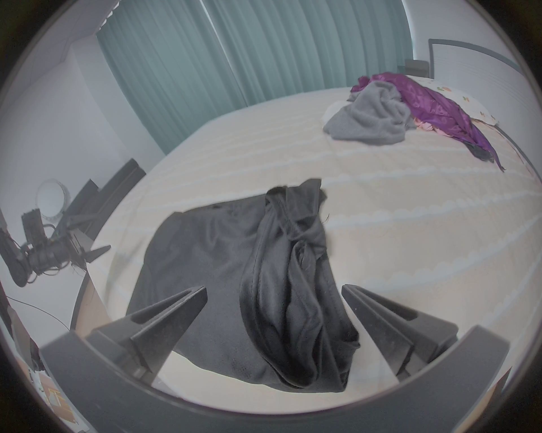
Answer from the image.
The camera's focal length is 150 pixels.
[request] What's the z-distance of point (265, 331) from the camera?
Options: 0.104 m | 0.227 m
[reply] 0.104 m
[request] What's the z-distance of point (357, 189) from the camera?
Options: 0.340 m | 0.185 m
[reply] 0.185 m
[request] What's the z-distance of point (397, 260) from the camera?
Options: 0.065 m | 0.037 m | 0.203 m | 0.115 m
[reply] 0.115 m
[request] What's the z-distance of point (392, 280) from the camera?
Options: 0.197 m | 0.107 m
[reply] 0.107 m
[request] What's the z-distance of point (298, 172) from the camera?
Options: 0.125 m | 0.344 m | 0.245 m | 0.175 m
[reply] 0.245 m
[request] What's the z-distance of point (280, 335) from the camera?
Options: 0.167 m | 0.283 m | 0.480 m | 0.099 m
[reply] 0.099 m
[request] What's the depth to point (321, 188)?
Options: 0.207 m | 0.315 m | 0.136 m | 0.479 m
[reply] 0.207 m
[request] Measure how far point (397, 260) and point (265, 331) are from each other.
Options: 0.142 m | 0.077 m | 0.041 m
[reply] 0.142 m
